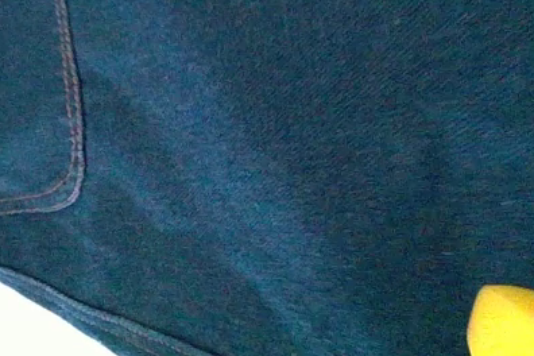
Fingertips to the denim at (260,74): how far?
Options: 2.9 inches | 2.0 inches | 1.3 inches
2.9 inches

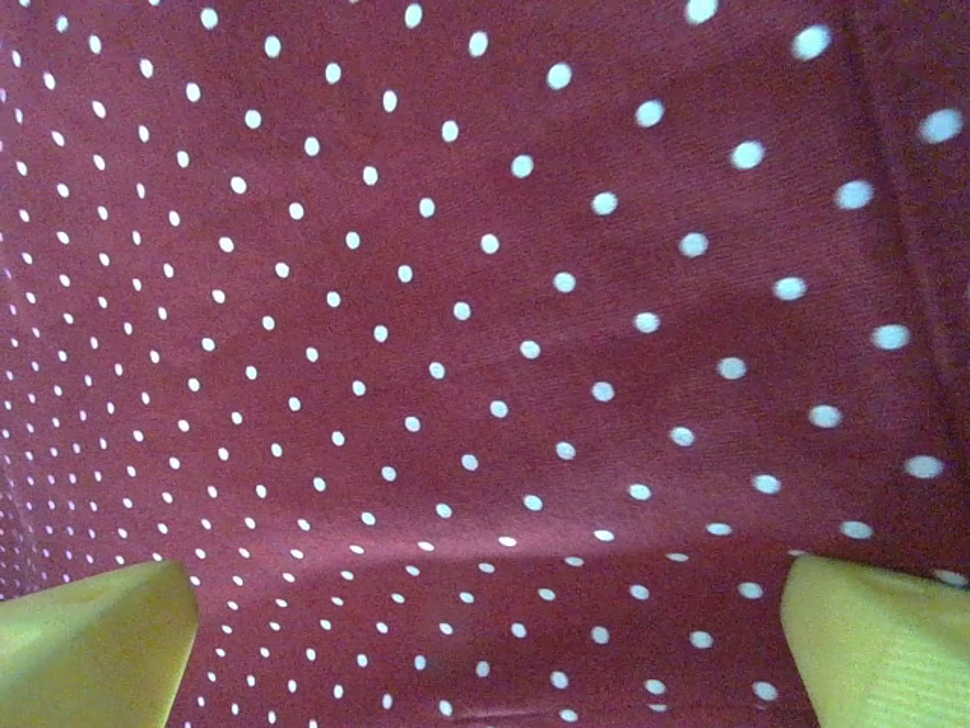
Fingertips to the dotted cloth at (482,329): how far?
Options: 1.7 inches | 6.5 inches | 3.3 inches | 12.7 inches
1.7 inches

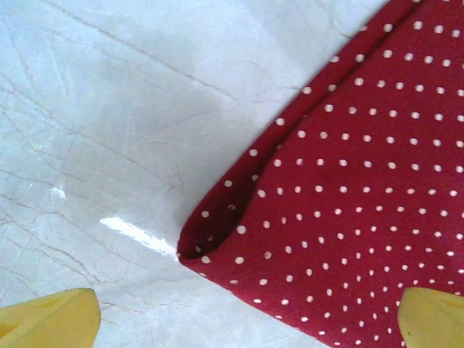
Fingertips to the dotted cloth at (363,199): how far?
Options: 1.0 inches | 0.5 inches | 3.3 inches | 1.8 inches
3.3 inches

